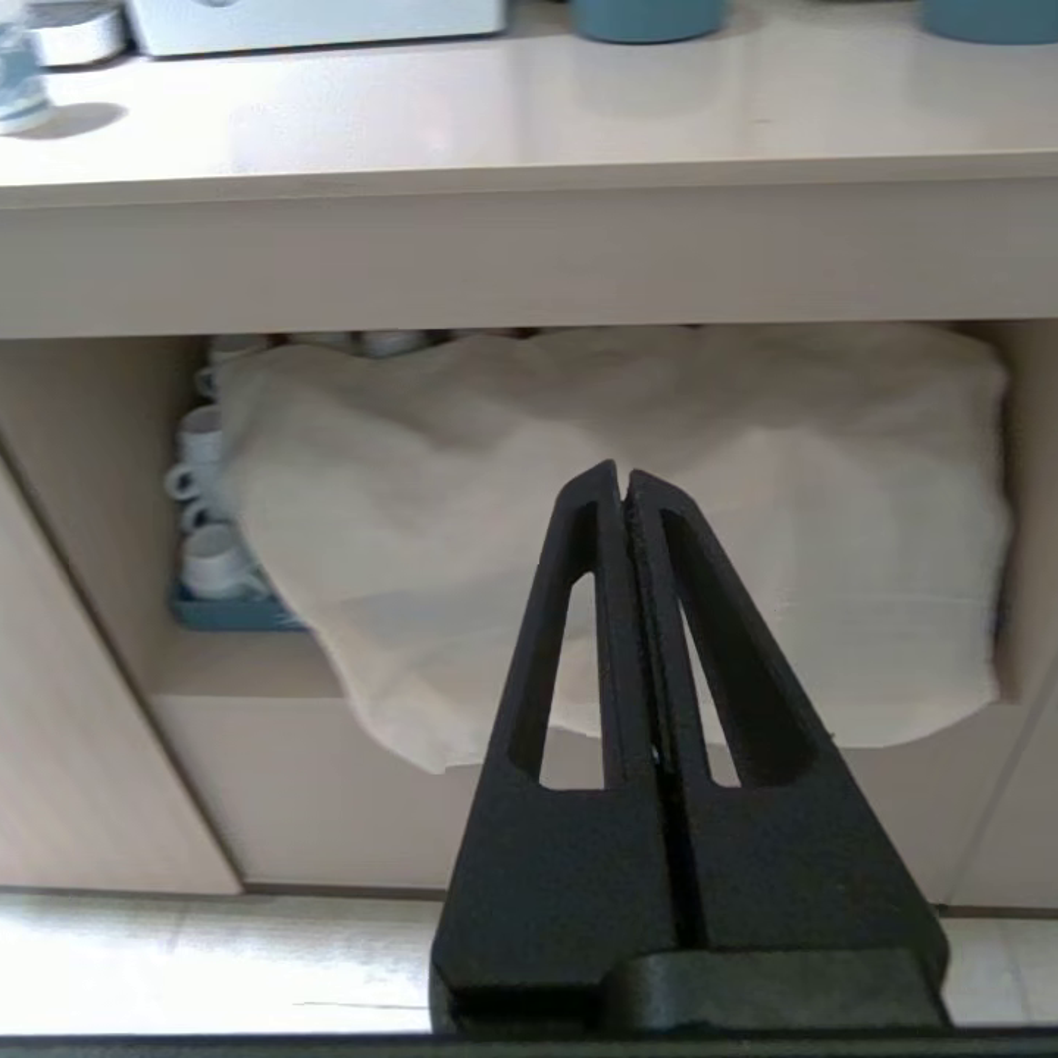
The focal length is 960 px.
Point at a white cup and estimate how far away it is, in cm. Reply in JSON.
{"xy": [216, 556], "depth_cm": 91.9}
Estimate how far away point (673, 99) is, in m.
0.599
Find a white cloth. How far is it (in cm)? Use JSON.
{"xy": [816, 428], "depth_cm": 79.6}
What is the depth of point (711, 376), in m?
0.855
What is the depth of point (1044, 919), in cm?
108.4
